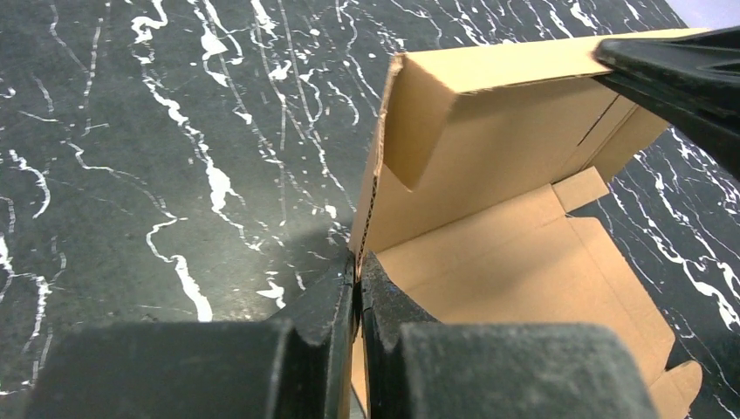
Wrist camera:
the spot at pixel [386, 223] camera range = 21.2 cm
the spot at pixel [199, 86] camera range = 24.1 cm
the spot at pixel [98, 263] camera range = 18.3 cm
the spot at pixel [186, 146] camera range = 22.3 cm
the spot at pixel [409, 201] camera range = 20.5 cm
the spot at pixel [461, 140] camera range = 18.0 cm
